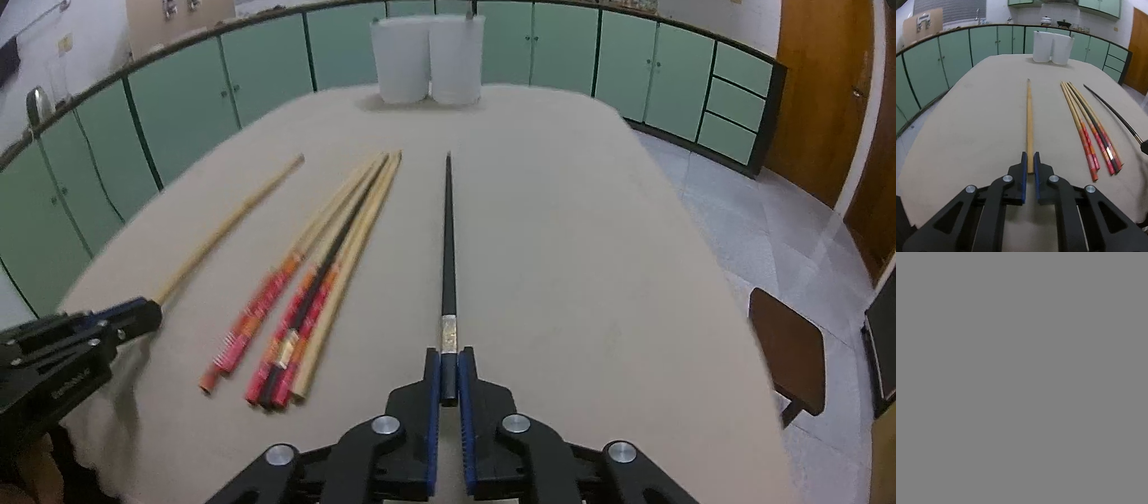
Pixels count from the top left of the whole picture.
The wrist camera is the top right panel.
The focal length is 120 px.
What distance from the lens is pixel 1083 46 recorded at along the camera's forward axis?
5.128 feet

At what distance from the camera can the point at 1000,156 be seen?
137 mm

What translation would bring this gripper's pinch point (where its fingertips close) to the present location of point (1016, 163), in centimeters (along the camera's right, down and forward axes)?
(-1.5, 0.6, 0.1)

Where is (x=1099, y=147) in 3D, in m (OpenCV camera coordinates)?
(0.110, 0.030, 0.143)

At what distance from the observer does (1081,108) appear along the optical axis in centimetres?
20.0

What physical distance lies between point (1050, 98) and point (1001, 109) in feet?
0.316

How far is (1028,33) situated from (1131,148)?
8.538 feet

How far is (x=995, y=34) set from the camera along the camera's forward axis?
1.352m

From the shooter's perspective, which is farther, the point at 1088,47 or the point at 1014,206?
the point at 1088,47

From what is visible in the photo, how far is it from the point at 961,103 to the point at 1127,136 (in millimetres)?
326

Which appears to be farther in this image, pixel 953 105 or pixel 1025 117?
pixel 953 105

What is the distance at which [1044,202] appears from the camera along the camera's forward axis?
63mm

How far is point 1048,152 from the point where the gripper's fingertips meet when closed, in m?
0.027

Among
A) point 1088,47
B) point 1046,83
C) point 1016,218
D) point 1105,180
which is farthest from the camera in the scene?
point 1088,47

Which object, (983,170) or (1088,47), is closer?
(983,170)

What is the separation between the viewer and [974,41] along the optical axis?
1.166m

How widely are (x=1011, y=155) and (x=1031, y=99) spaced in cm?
12.1

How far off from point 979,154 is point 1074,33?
2.336 m

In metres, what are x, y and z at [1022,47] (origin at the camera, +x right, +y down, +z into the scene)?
(-0.029, -1.636, 2.094)

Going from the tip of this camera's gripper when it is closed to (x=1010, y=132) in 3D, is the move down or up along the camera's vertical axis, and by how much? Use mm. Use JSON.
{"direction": "up", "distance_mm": 28}

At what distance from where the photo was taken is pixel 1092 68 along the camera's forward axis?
1.409 feet

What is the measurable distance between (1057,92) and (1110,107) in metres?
0.123

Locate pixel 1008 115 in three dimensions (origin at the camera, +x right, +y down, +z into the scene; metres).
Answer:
(-0.022, -0.017, 0.188)

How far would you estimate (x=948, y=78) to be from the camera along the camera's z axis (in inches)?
45.07

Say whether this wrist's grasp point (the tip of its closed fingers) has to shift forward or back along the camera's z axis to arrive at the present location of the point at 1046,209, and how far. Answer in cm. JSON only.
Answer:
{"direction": "back", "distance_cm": 3.6}

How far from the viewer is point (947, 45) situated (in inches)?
35.40

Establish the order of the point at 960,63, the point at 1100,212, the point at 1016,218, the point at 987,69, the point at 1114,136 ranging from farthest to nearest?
the point at 960,63
the point at 987,69
the point at 1114,136
the point at 1016,218
the point at 1100,212
